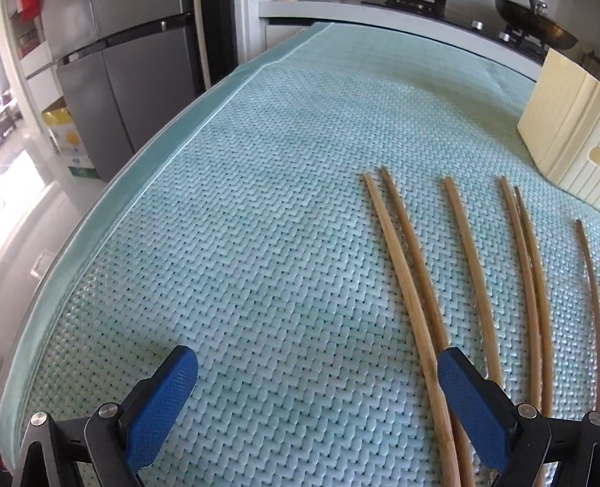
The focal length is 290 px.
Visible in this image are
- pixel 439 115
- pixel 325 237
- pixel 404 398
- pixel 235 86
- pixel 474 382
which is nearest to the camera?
pixel 474 382

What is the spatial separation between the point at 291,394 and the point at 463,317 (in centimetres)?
9.2

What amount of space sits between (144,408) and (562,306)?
0.223 metres

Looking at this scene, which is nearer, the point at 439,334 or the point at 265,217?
the point at 439,334

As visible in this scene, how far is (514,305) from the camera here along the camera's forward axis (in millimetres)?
128

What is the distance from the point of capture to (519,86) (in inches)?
16.15

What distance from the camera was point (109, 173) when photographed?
1244 mm

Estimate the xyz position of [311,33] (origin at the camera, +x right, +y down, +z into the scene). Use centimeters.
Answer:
(1.6, -43.1, 47.3)

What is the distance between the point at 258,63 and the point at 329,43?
0.170m

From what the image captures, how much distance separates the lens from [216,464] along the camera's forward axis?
3.40 inches

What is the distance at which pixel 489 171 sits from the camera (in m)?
0.201

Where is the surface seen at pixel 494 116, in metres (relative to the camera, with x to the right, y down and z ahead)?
(0.242, -0.168, 0.279)

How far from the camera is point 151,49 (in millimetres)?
658

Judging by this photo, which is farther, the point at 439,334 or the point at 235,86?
the point at 235,86

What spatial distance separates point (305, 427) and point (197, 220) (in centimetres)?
12.6

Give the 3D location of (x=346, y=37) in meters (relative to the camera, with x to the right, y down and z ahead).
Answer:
(0.084, -0.409, 0.456)

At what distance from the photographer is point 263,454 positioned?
90 millimetres

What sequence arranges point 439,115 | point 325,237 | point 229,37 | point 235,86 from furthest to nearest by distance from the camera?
1. point 229,37
2. point 235,86
3. point 439,115
4. point 325,237

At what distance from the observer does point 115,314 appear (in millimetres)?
125

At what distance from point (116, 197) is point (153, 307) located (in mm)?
104

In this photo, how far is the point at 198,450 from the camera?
0.089 meters

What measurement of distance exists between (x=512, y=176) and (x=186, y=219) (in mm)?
264

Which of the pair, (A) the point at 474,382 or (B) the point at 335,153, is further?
(B) the point at 335,153
